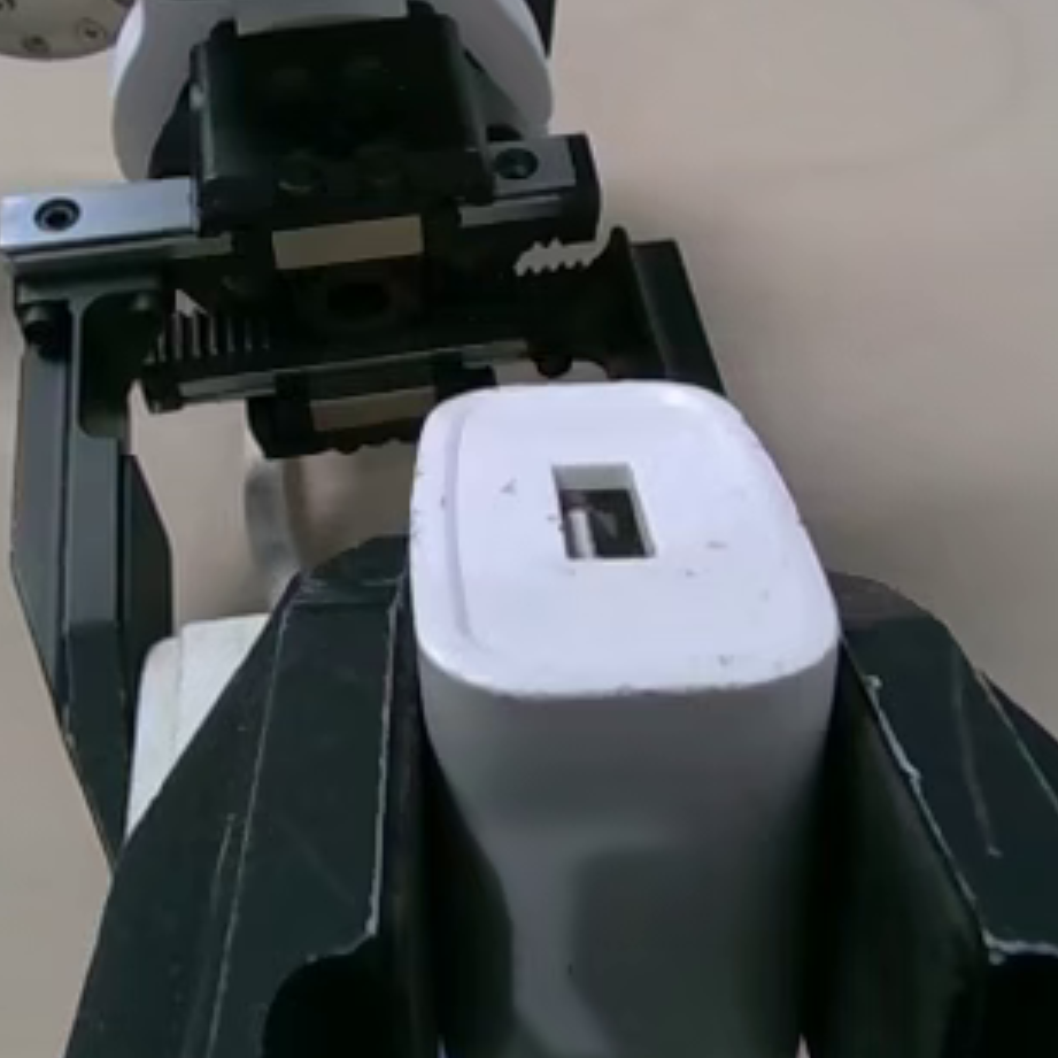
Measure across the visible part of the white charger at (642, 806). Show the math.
True size ≈ 2.0 cm
Opposite edges: (439, 806), (815, 806)
Apparent size = 815 - 439 = 376 px
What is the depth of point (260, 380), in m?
0.177
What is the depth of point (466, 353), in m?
0.179
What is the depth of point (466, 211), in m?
0.166
